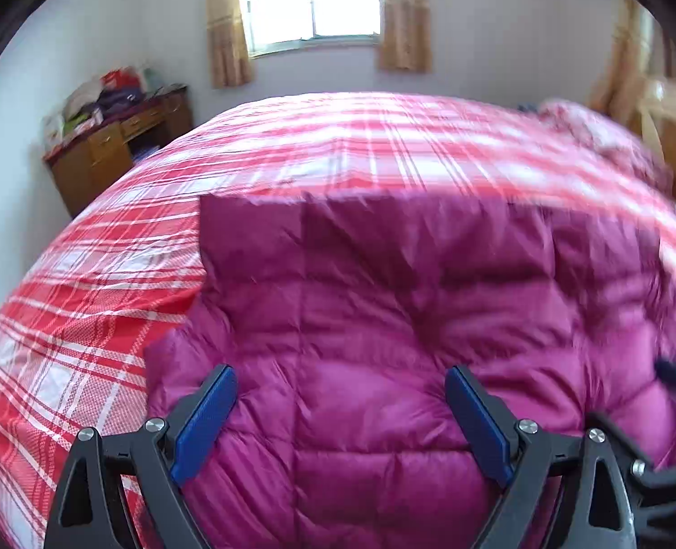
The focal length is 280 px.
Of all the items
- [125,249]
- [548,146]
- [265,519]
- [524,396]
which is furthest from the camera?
[548,146]

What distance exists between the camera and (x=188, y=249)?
243mm

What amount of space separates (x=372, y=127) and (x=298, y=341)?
0.507 metres

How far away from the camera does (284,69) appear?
158.8cm

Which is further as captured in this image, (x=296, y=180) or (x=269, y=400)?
(x=296, y=180)

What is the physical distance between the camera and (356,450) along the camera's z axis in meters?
0.095

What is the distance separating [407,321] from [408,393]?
0.040 meters

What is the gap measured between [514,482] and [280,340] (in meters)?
0.117

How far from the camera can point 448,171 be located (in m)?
0.337

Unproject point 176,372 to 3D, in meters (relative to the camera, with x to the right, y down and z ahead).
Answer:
(-0.078, 0.046, 0.111)

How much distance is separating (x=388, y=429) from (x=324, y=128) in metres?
0.560

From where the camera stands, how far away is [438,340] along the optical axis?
132 mm

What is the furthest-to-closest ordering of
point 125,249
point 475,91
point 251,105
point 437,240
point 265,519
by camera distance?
point 475,91 > point 251,105 > point 125,249 > point 437,240 > point 265,519

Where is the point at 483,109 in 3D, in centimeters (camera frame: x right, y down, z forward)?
(54.7, -63.4, 81.4)

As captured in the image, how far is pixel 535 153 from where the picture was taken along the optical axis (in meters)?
0.436

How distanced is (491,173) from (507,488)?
1.301 ft

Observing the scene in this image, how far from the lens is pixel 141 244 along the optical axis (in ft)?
0.852

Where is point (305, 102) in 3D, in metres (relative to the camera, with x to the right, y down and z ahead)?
(-0.119, -0.623, 0.862)

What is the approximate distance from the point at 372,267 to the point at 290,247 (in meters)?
0.046

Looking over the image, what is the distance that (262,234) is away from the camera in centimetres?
14.9

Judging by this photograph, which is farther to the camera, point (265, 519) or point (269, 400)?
point (269, 400)

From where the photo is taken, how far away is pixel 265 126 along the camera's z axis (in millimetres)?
595

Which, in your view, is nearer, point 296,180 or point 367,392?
point 367,392
